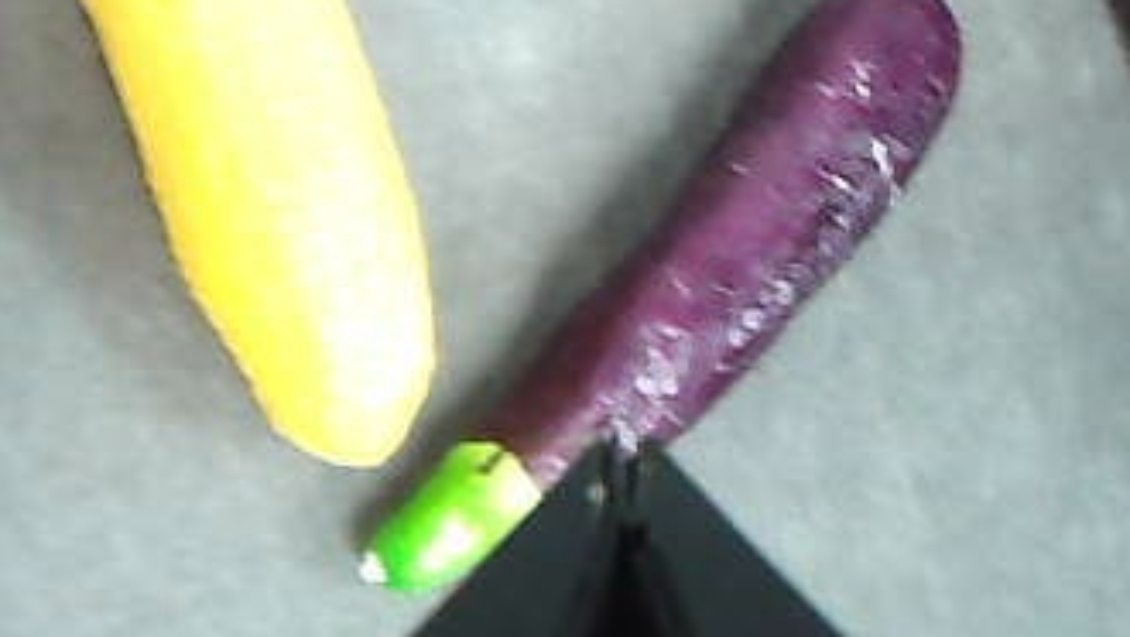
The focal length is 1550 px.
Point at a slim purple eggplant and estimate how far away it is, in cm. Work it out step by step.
Position in the image: (837, 125)
Edges: (624, 262), (748, 364)
Size in the image = √((748 - 624)² + (364 - 262)²) = 161 px
True size ≈ 3.1 cm
Distance from the camera = focal length · true size / size in the image = 1550 · 3.1 / 161 = 29.8 cm
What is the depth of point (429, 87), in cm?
31.6
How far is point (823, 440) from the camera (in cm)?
33.3
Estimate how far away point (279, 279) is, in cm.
25.9
